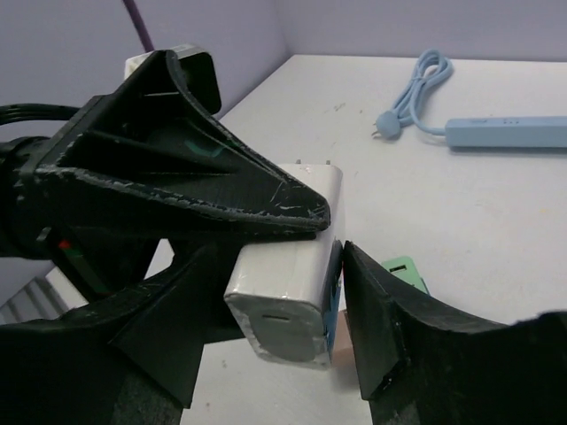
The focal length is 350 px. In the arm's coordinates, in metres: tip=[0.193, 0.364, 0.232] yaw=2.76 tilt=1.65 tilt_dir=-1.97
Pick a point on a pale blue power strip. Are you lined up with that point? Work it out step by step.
Pale blue power strip: at (516, 132)
Spot straight below the gripper: (278, 253)
Offset right in the picture ≈ 0.217 m
Offset up in the picture ≈ 0.266 m
Picture right, in the arm's axes = (cos(yaw), sin(yaw)) = (cos(2.76), sin(2.76)) = (-0.928, 0.372)
Picture up, in the arm's axes = (-sin(yaw), cos(yaw)) = (-0.372, -0.928)
Move = offset right × picture right + offset up × picture up = 0.217 × (-0.928, 0.372) + 0.266 × (-0.372, -0.928) = (-0.300, -0.166) m
Goal = tip + move = (0.193, 0.364) + (-0.300, -0.166) = (-0.107, 0.198) m
Distance to move = √((-0.300)² + (-0.166)²) = 0.343 m
Lined up (within 0.02 m)? 0.343 ≥ 0.02, so no
